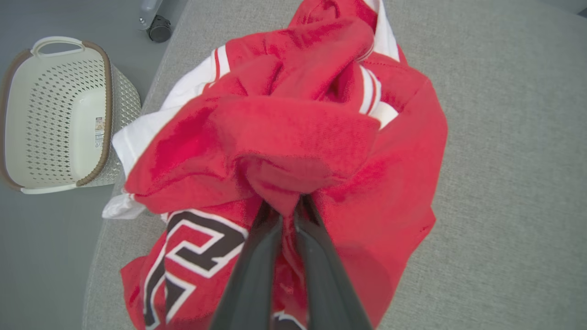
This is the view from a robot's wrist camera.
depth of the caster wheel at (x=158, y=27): 0.570 meters
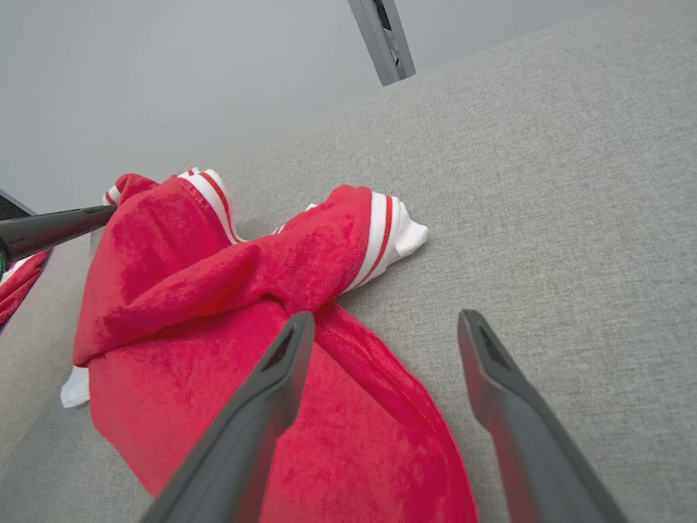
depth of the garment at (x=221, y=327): 0.201 meters
